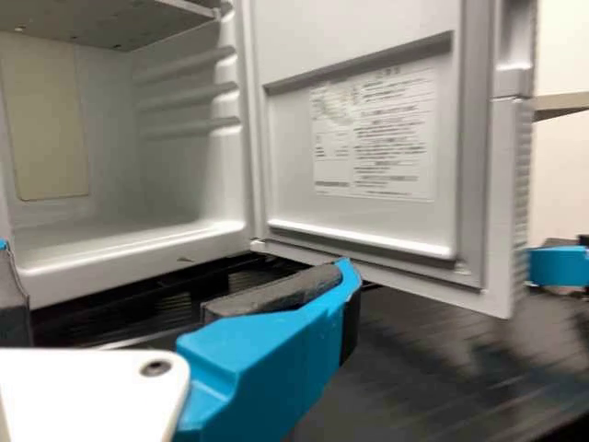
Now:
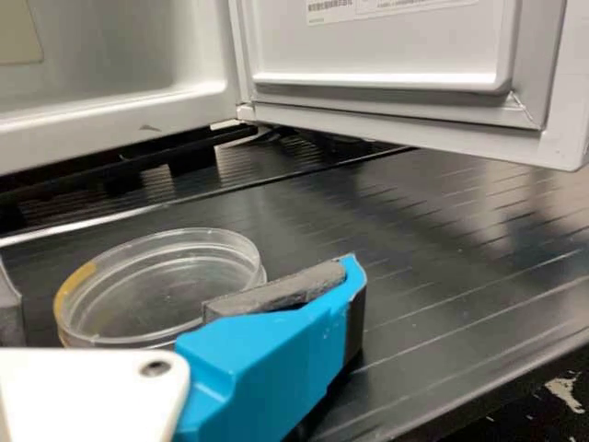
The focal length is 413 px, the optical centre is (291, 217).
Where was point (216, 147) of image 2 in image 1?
[231, 275]
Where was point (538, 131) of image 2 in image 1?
[480, 289]
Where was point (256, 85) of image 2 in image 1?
[270, 227]
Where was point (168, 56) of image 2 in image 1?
[196, 197]
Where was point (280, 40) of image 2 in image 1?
[292, 198]
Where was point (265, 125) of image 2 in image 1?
[273, 256]
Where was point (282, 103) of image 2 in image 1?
[291, 243]
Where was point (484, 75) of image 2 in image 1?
[441, 247]
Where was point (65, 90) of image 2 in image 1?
[102, 217]
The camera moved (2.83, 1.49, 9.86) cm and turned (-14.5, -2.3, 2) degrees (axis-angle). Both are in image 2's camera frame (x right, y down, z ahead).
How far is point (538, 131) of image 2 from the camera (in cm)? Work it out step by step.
In image 1: (480, 289)
Lens distortion: small
Without the rotation = (480, 289) rotated by (14.5, 2.3, -2) degrees = (499, 177)
Disparity in y = 177 - 131 = 46 px
Pixels from centre = 177 - 217 = -40 px
Depth = (focal length * move down - pixels from centre * move ahead) / disparity = (413 * 1.49 - (-40) * 9.86) / 46 = (615.37 - (-394.4)) / 46 = 1009.77 / 46 = 22.0 cm
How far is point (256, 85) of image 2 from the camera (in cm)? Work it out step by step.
In image 1: (270, 227)
Lens distortion: small
Without the rotation = (270, 227) rotated by (14.5, 2.3, -2) degrees = (285, 121)
Disparity in y = 121 - 85 = 36 px
Pixels from centre = 121 - 217 = -96 px
Depth = (focal length * move down - pixels from centre * move ahead) / disparity = (413 * 1.49 - (-96) * 9.86) / 36 = (615.37 - (-946.56)) / 36 = 1561.93 / 36 = 43.4 cm
